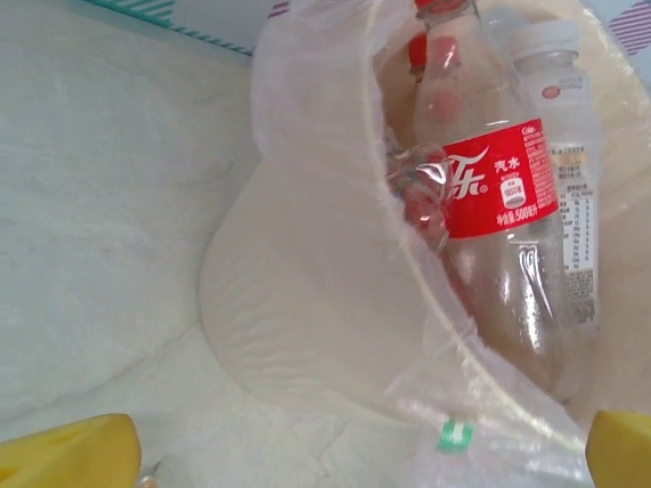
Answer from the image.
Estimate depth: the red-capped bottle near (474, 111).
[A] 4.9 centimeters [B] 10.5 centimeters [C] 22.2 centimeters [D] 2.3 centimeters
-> C
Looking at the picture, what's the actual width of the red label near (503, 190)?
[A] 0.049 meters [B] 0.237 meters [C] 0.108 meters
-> A
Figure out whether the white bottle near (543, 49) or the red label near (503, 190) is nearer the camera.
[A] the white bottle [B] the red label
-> B
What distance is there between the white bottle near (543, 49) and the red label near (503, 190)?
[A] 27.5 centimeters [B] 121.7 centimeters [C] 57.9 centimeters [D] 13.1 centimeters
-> D
